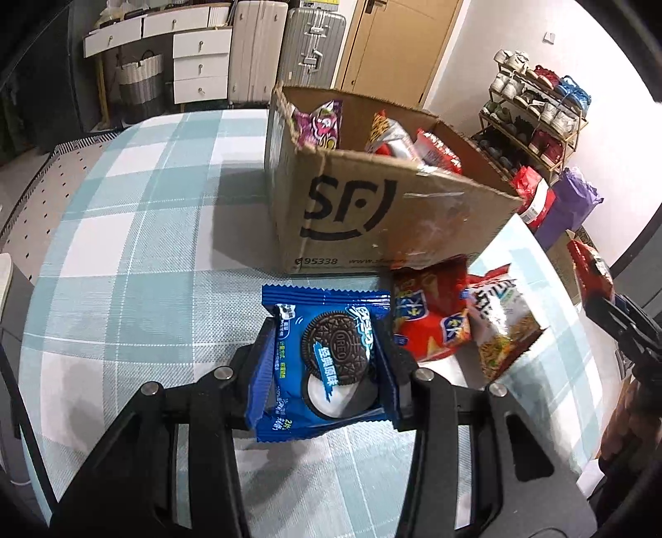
### What's the front-to-back distance from the surface at [164, 272] to the surface at [262, 170], relative to the camera? I need it in cm.
9.6

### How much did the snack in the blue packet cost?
The photo doesn't show a readable price, so I can't tell what it cost.

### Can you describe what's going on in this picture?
A black gripper holds a blue packet with a cookie pictured on it over a round table with a checked cloth, where an open cardboard box and other snack packets sit, with suitcases, drawers and a shoe rack in the background.

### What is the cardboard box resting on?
The cardboard box is on the table covered with a blue-green and white checked cloth.

### Which is farther out, the table seen at [124, 232] or the cardboard box seen at [372, 215]?
table

